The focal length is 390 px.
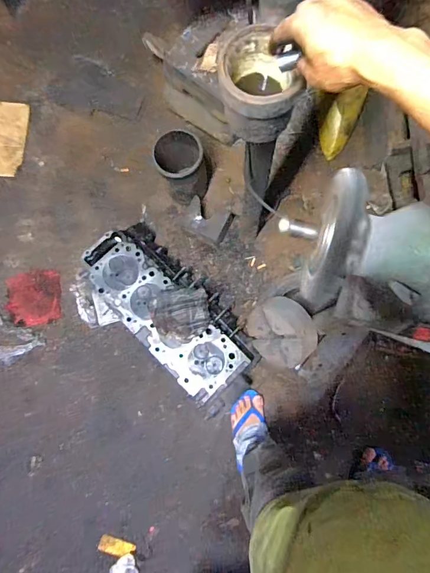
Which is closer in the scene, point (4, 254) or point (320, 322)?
point (320, 322)

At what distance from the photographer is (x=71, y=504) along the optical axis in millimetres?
1316

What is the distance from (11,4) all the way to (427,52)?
1.943 m

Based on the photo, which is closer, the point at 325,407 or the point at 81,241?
the point at 325,407

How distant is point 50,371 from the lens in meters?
1.379

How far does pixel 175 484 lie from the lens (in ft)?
4.277

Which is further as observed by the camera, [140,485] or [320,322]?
[140,485]

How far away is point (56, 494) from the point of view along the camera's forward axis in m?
1.322

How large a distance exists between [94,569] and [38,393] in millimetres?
582

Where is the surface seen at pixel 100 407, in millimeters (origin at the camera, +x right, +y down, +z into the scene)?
(-400, 423, 1374)

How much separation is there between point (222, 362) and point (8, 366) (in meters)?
0.783

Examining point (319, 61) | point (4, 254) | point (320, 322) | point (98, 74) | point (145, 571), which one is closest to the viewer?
point (319, 61)

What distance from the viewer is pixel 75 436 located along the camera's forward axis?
136.3 centimetres

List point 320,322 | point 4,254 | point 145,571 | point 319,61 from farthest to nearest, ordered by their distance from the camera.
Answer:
point 4,254 → point 145,571 → point 320,322 → point 319,61

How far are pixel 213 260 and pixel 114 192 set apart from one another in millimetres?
507

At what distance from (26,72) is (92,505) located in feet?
5.617

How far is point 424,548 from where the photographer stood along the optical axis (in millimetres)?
323

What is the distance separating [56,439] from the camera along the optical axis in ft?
4.459

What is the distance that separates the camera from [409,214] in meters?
0.410

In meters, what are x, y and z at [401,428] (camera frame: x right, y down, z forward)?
(0.634, 0.483, 1.341)

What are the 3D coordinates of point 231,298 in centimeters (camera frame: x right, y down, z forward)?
(5.8, 4.3, 141.0)

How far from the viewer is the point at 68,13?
1.695 metres

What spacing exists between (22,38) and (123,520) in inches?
75.56
